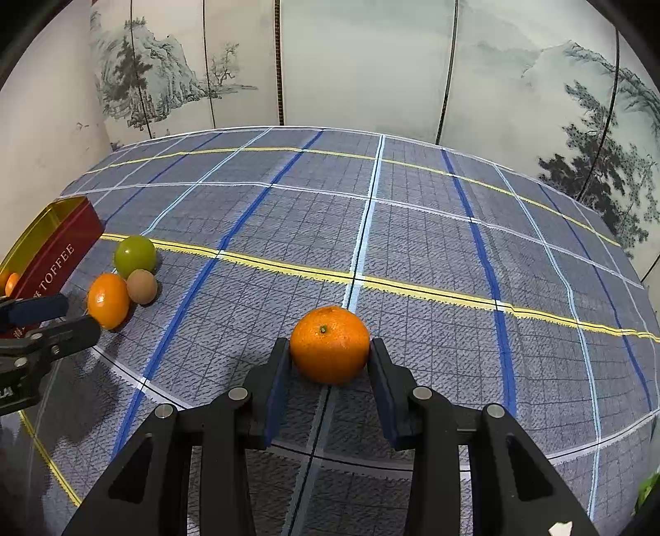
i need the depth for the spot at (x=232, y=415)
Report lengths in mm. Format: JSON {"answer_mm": 65}
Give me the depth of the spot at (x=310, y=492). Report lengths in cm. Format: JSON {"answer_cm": 8.4}
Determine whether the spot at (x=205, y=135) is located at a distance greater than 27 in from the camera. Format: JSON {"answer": false}
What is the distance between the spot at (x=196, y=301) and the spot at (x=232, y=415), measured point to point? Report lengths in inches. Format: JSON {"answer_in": 4.2}
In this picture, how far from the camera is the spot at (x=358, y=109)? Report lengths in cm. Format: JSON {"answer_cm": 62.4}
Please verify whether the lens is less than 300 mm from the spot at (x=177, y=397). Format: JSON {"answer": true}
